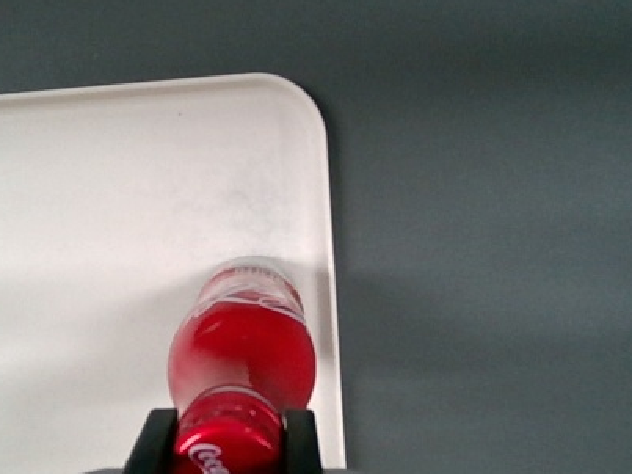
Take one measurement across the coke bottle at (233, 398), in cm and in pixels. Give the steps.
Real size ≈ 4.1 cm
Edge pixels: (173, 398), (308, 398)
Apparent size = 308 − 173 = 135 px
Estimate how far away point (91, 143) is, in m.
0.314
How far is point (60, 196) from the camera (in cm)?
31.8
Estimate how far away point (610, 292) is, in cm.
31.2
